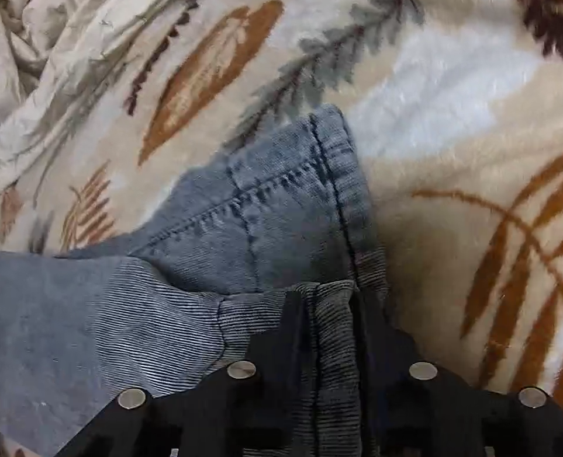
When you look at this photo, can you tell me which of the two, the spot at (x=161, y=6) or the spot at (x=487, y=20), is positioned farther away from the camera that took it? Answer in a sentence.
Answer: The spot at (x=161, y=6) is further away.
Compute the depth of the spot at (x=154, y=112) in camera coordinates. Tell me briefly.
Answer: Roughly 11.9in from the viewpoint.
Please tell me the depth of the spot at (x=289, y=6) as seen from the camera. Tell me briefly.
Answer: Around 9.8in.
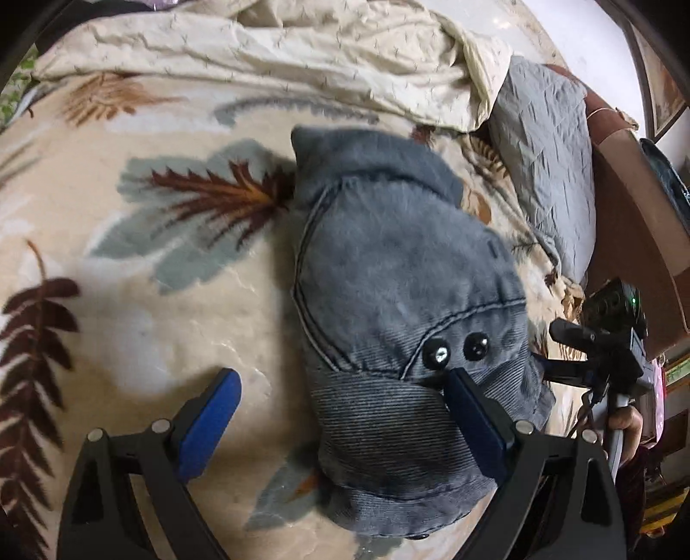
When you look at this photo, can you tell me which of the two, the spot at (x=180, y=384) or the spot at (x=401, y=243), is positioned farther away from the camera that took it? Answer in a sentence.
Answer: The spot at (x=401, y=243) is further away.
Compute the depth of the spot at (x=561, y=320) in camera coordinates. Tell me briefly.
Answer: Roughly 5.9in from the viewpoint.
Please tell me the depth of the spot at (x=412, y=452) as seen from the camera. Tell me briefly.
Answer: Around 3.4in.
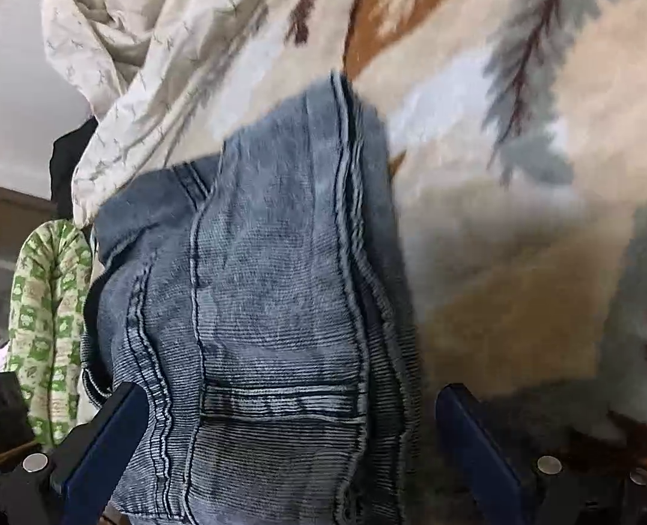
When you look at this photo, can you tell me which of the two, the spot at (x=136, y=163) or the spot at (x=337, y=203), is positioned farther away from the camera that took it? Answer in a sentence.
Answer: The spot at (x=136, y=163) is further away.
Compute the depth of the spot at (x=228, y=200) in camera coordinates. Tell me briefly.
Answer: Roughly 5.8in from the viewpoint.
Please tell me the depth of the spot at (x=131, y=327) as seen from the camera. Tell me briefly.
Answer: Around 5.5in.
